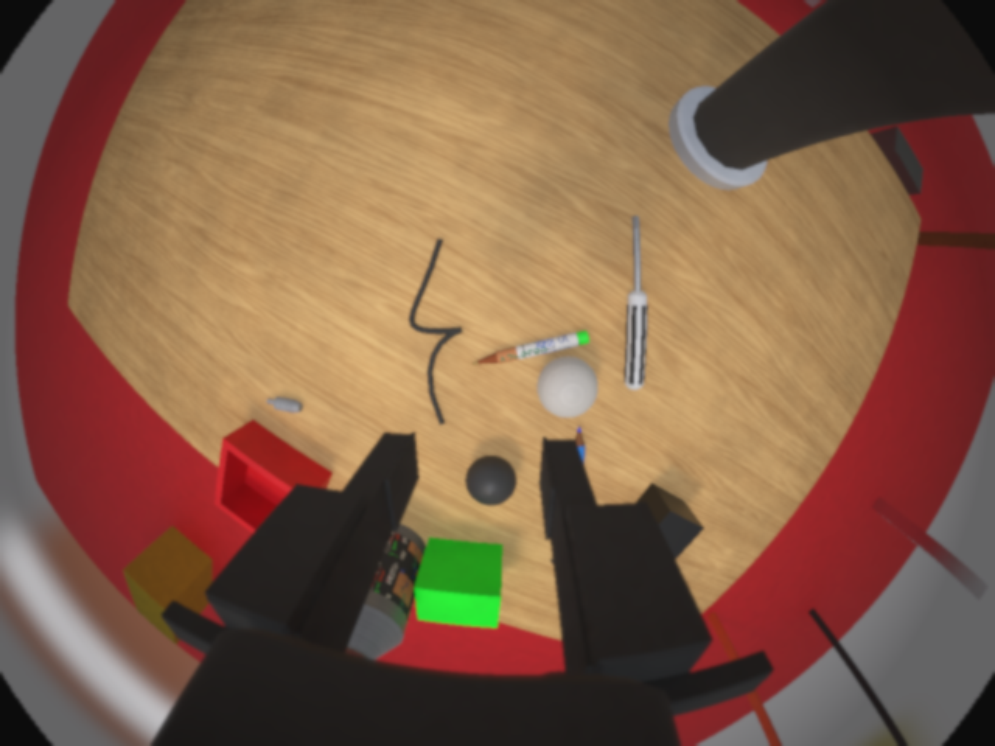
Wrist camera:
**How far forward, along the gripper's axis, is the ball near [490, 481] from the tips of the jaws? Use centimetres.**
10.6 centimetres

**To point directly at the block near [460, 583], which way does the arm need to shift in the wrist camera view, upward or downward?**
down

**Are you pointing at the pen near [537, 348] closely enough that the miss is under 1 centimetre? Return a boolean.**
false

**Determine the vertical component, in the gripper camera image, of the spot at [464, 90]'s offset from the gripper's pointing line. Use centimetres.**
up: 21.2 centimetres

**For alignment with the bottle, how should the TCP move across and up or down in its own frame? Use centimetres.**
left: 7.5 centimetres, down: 15.8 centimetres

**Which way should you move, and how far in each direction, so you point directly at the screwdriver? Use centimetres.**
right: 10.1 centimetres, up: 3.2 centimetres

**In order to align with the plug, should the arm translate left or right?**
left

